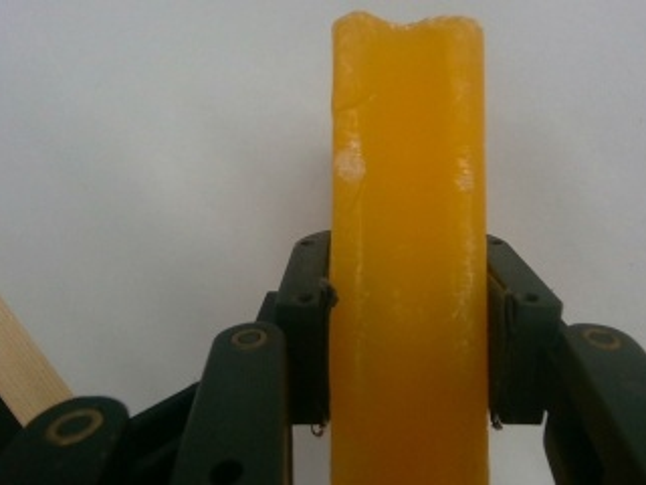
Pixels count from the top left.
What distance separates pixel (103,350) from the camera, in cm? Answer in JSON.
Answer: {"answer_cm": 16.7}
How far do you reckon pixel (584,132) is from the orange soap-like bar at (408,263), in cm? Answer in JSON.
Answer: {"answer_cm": 12.7}
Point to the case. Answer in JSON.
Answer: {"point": null}
